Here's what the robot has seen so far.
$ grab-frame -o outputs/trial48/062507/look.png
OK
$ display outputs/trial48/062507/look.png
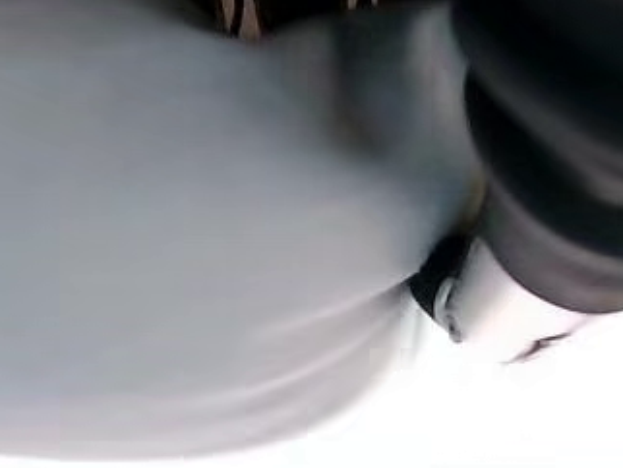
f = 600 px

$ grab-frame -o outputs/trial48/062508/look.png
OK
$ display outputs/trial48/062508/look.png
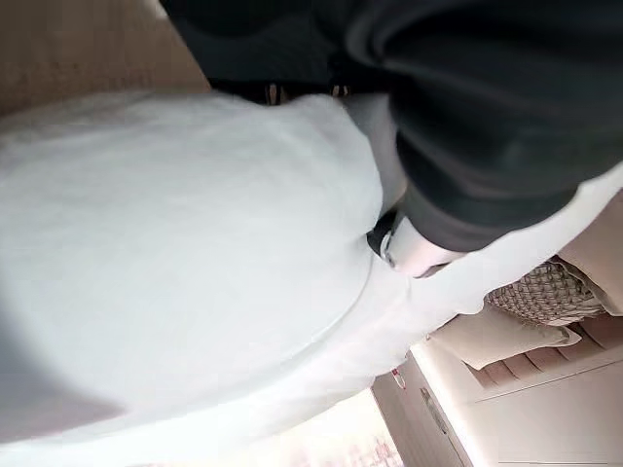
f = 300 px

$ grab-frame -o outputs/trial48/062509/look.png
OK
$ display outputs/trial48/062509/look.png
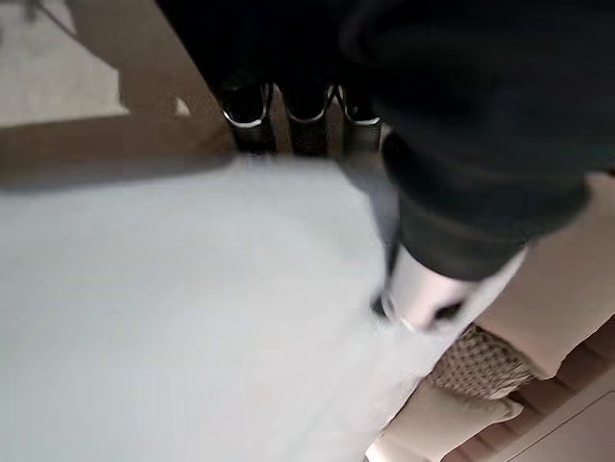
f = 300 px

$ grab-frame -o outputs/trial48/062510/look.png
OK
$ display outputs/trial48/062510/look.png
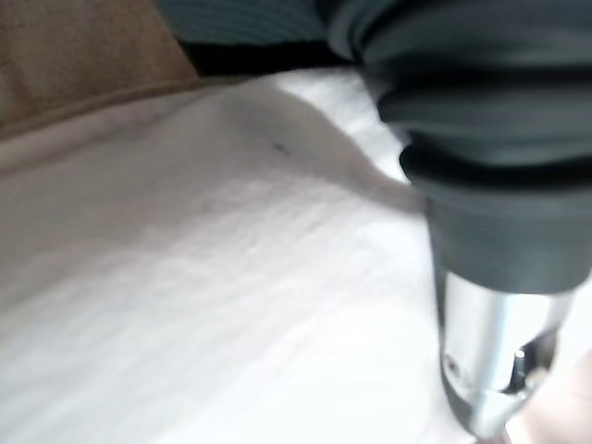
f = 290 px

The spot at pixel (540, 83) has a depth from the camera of 9.6 centimetres.
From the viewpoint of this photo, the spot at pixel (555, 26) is 8.7 centimetres away.
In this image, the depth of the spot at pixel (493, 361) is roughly 16.6 centimetres.
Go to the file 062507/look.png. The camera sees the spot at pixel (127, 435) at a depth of 13.9 centimetres.
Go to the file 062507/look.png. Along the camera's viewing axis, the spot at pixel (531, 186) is 8.4 centimetres out.
